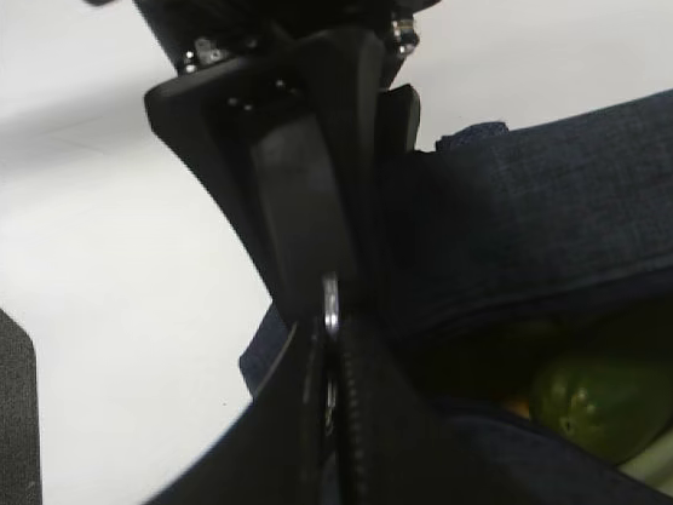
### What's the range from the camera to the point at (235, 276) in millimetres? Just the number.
381

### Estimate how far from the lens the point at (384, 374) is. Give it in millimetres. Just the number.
93

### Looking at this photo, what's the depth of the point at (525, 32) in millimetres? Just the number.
506

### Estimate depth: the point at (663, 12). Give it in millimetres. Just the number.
502

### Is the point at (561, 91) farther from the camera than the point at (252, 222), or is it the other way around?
point at (561, 91)

